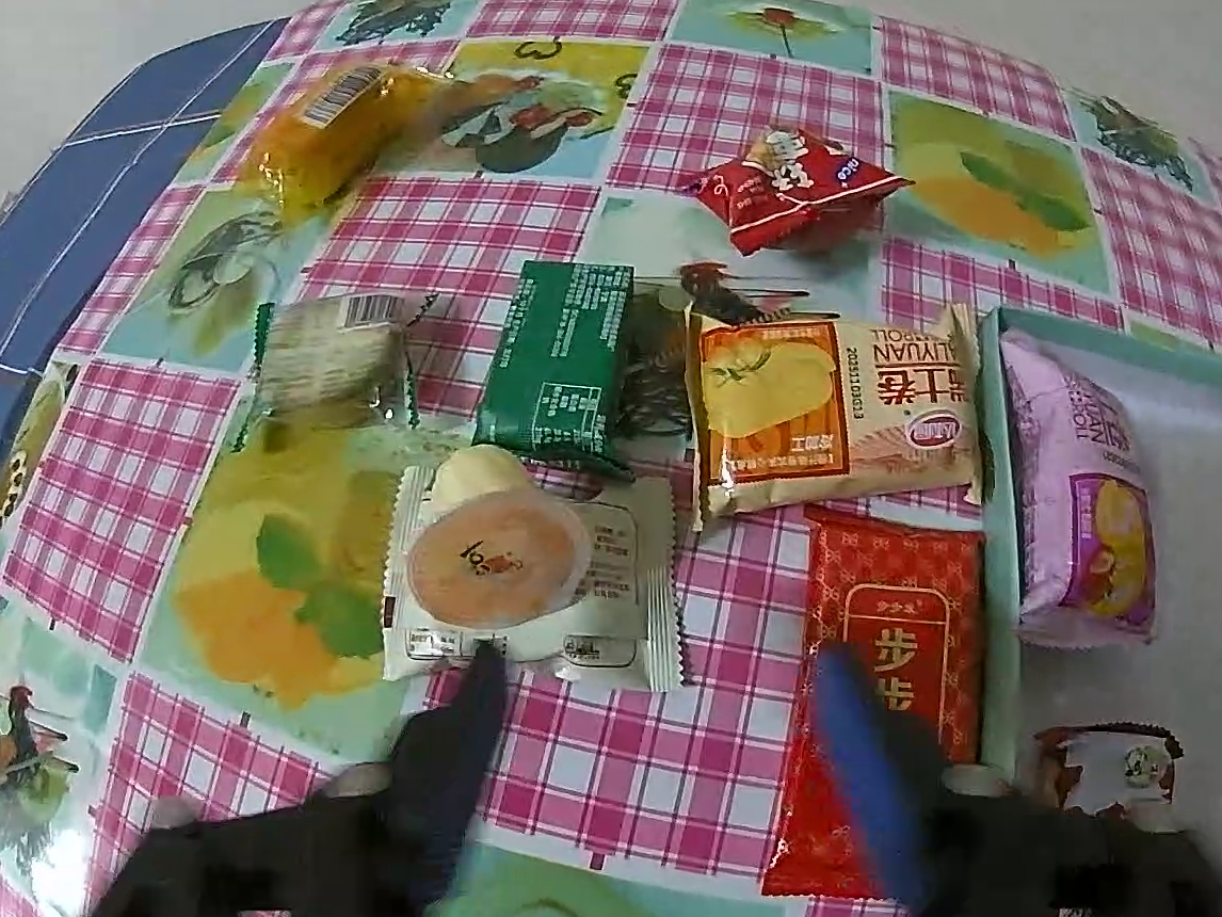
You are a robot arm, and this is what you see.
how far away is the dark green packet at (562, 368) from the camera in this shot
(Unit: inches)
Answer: 7.7 in.
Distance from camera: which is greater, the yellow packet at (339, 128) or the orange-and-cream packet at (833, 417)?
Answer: The yellow packet.
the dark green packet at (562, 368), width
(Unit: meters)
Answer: 0.042 m.
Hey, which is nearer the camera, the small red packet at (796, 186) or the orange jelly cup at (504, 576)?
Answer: The orange jelly cup.
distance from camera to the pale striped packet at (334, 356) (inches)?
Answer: 8.1 in.
